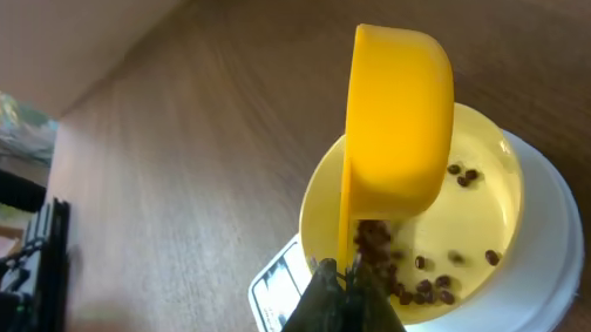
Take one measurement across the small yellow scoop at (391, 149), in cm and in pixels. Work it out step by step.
Actual size ≈ 2.9 cm
Opposite edges: (345, 146), (447, 153)
Size in the image = √((447 - 345)² + (153 - 146)²) = 102 px
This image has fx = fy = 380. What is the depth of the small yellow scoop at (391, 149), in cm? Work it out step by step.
Distance = focal length · actual size / size in the image = 380 · 2.9 / 102 = 10.8 cm
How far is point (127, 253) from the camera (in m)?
0.435
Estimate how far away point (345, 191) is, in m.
0.100
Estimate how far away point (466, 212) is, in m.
0.213
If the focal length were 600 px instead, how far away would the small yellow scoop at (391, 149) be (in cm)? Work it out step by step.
Distance = focal length · actual size / size in the image = 600 · 2.9 / 102 = 17.1 cm
